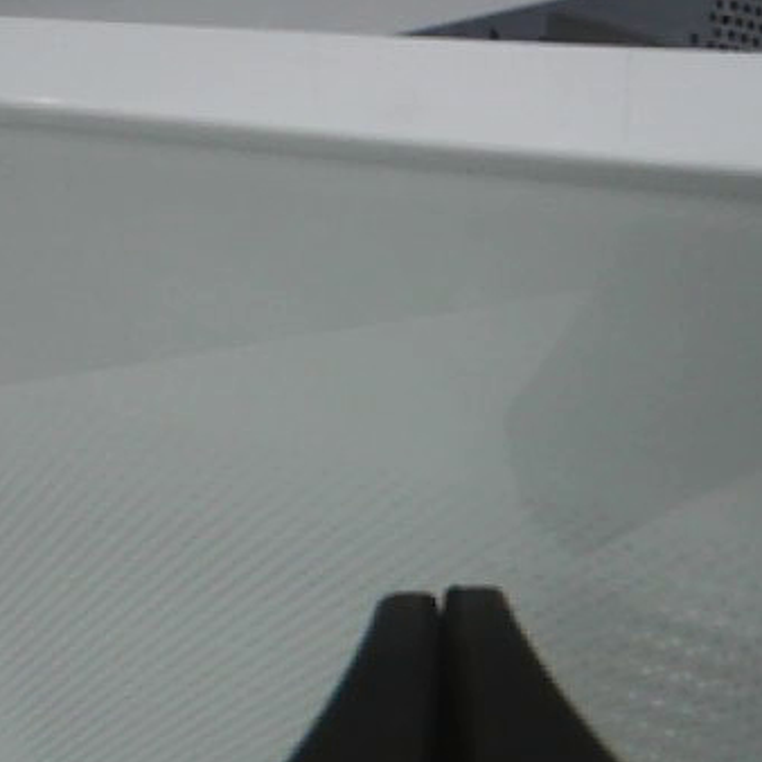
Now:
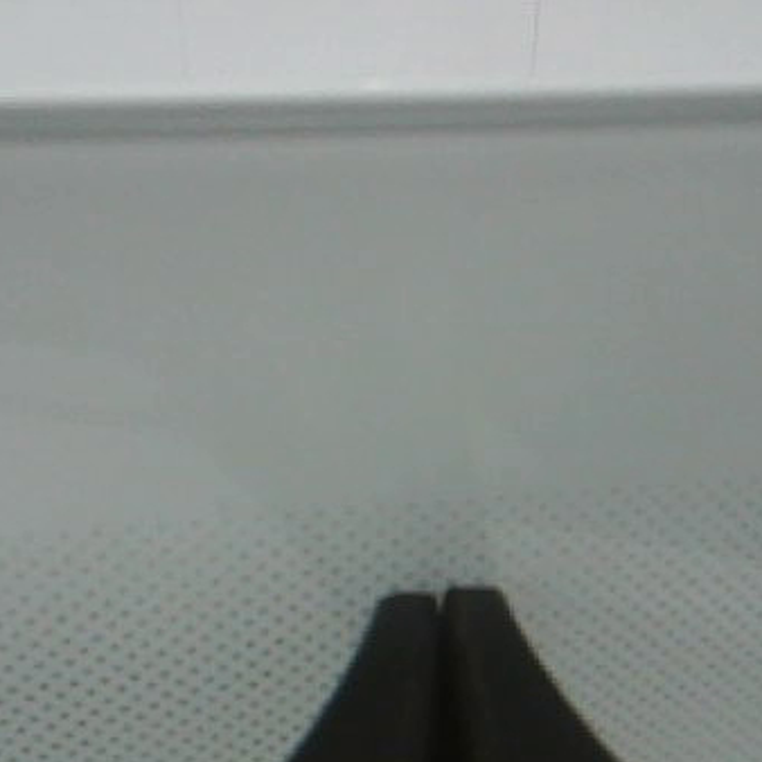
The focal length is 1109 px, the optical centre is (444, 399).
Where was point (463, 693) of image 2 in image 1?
on the gripper
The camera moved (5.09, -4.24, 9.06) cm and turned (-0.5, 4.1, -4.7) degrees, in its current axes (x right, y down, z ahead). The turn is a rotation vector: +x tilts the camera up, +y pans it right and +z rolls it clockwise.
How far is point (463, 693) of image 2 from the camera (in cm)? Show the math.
In image 1: it moves with the camera, so can't triangulate
Depth by eye ~ 9.5 cm
